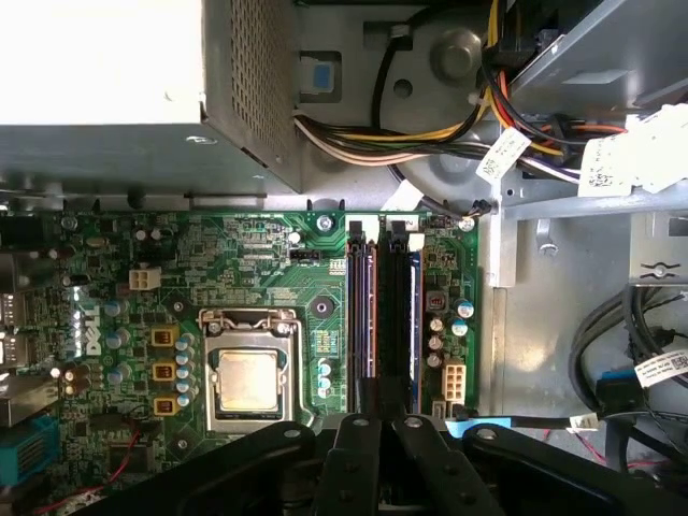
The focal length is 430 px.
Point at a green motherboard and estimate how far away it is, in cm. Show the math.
Position in the image: (166, 325)
Edges: (33, 357), (476, 354)
Size in pixels = √((476 - 33)² + (357 - 354)²) = 443 px
Actual size ≈ 23.5 cm
Depth = focal length · actual size / size in pixels = 430 · 23.5 / 443 = 22.8 cm
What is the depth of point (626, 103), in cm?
18.9
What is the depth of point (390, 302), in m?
0.206
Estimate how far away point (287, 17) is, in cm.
18.6
